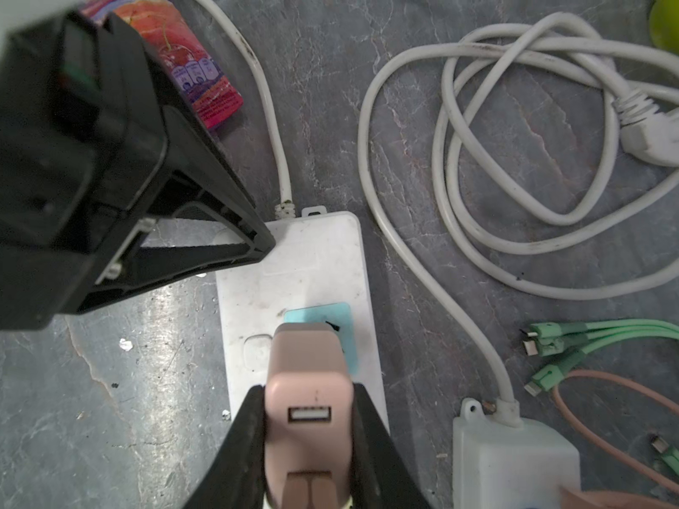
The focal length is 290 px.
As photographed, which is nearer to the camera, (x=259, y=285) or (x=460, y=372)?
(x=259, y=285)

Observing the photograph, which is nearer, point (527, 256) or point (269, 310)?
point (269, 310)

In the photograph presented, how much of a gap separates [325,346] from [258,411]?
0.089 ft

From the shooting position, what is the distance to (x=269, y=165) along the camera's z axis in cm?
17.6

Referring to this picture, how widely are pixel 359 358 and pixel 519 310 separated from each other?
0.366ft

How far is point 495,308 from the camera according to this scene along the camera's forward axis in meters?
0.190

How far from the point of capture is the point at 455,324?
0.187 meters

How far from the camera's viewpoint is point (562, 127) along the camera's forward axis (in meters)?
0.201

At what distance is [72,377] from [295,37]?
24.1 cm

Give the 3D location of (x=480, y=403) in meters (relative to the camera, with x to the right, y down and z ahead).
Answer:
(0.082, 0.082, 0.182)

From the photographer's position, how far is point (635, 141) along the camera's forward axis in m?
0.193

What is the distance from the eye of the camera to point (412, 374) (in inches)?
7.18

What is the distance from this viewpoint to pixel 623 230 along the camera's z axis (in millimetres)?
202

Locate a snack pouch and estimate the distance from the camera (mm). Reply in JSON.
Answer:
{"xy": [195, 75], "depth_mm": 150}

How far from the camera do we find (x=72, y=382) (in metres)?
0.155

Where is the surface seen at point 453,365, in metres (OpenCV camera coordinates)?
(0.068, 0.063, 0.186)

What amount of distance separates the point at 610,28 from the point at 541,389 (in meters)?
0.224

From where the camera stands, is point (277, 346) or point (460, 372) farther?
point (460, 372)
